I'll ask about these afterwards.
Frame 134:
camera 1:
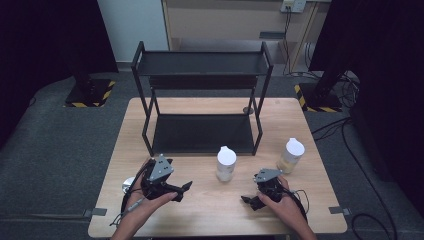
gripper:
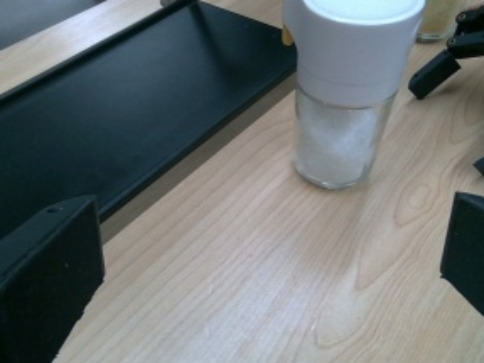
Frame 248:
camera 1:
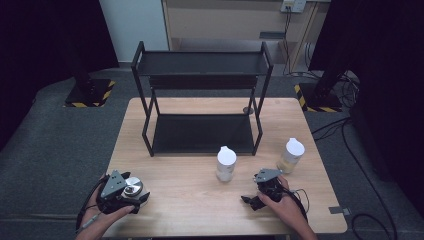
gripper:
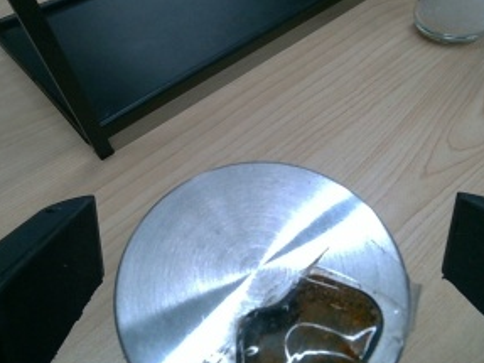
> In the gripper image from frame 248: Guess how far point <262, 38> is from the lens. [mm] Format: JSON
{"value_mm": 321}
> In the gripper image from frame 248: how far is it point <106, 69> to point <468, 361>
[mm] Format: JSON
{"value_mm": 293}
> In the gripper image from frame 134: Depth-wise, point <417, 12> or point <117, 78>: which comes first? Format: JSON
{"value": "point <417, 12>"}
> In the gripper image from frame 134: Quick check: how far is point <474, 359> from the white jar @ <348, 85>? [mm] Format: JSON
{"value_mm": 163}
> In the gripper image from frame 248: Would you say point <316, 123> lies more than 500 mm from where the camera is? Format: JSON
{"value": false}
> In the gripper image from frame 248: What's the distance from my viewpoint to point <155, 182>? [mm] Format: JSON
{"value_mm": 236}
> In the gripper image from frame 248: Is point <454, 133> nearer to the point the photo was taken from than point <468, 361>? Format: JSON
{"value": false}
